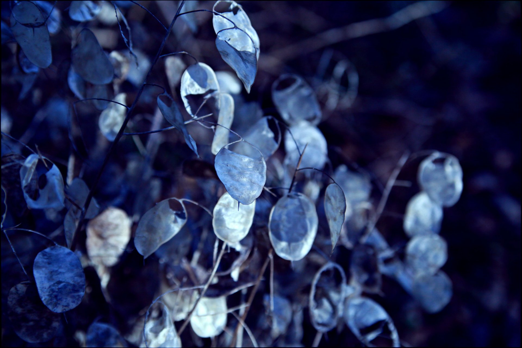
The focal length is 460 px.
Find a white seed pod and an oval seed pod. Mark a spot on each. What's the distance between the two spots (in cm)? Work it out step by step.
White seed pod: pixel (293, 226), depth ~ 27.4 cm
Oval seed pod: pixel (59, 278), depth ~ 25.2 cm
Difference in the image plane ~ 13.3 cm
Depth difference = 27.4 - 25.2 = 2.2 cm
Distance = sqrt(difference in the image plane**2 + depth difference**2) = sqrt(13.3**2 + 2.2**2) = 13.5 cm
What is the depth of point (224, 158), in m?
0.234
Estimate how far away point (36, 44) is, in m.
0.266
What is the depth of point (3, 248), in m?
0.318
